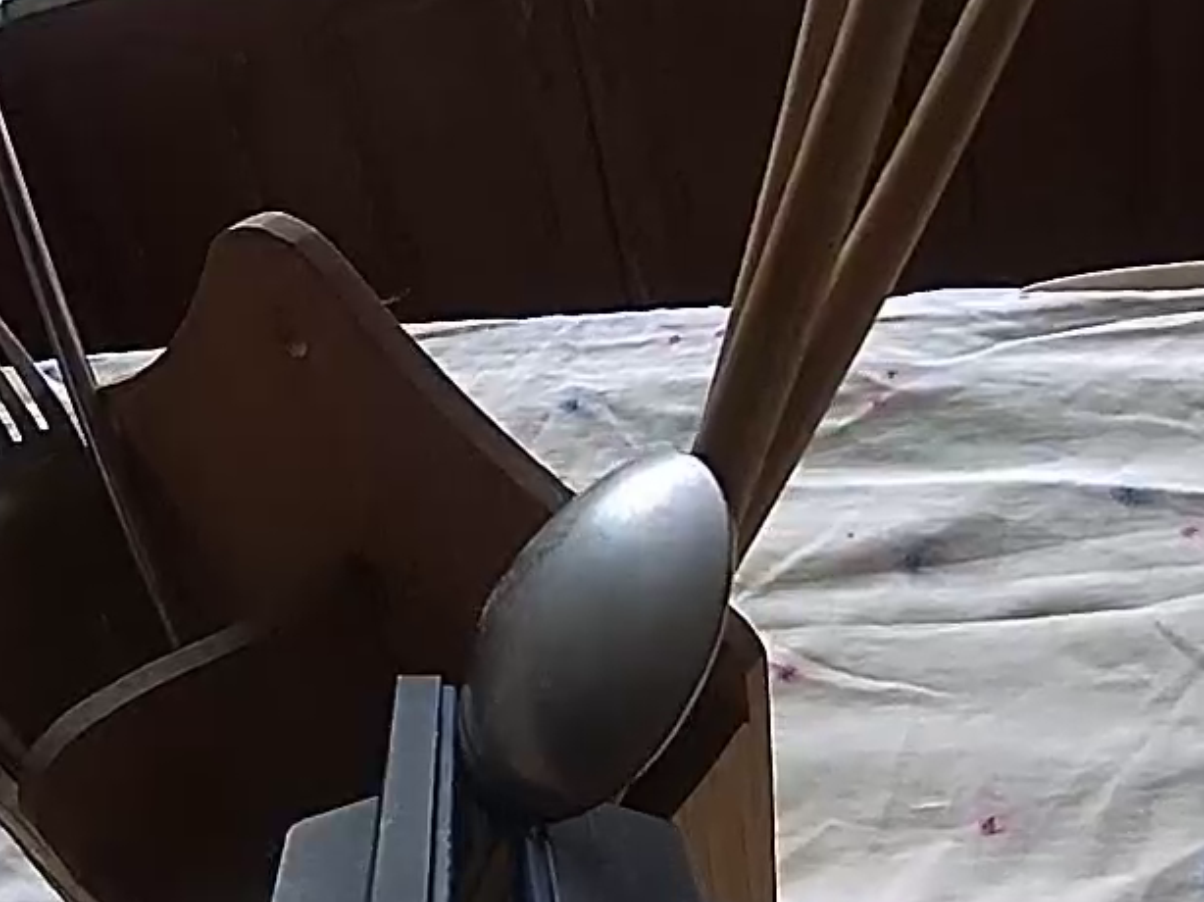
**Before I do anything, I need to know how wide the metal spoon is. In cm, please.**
1.9 cm wide.

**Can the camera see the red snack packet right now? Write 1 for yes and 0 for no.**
0

